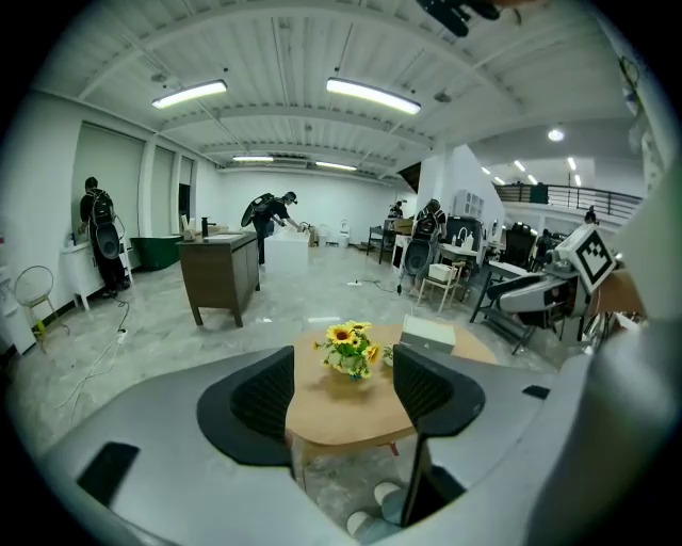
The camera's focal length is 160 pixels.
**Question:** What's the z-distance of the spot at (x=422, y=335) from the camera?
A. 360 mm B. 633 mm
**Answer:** B.

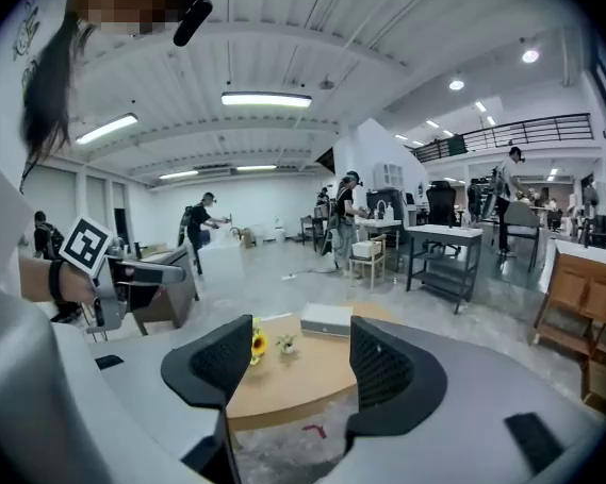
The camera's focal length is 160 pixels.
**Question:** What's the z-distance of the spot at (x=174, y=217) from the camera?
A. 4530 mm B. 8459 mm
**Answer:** A.

